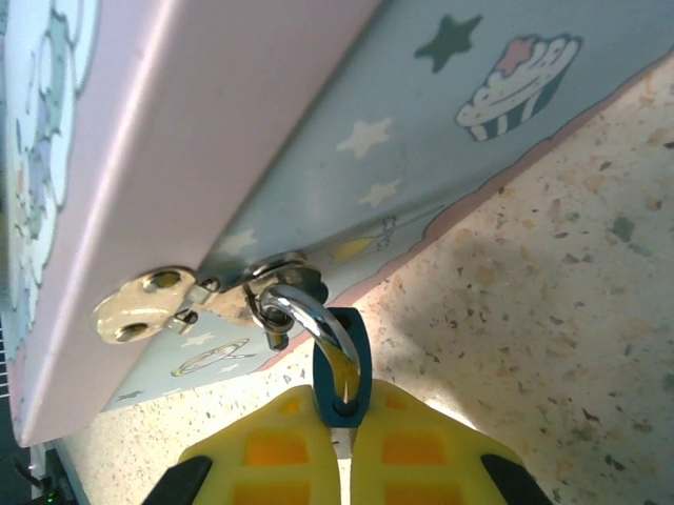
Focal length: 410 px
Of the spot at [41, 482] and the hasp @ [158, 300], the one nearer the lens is the hasp @ [158, 300].
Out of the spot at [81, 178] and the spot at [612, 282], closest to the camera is the spot at [81, 178].
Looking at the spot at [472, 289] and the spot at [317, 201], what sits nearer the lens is the spot at [317, 201].
